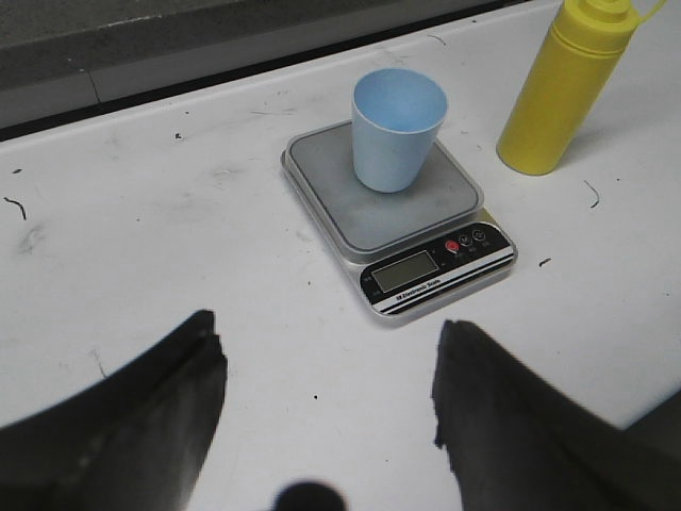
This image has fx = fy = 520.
In the camera image, which one lacks the other on its right side: the cup or the bottle seen at (590,34)?
the bottle
Measured horizontally, which is nearer the right border of the photo: the bottle seen at (590,34) or the cup?
the bottle
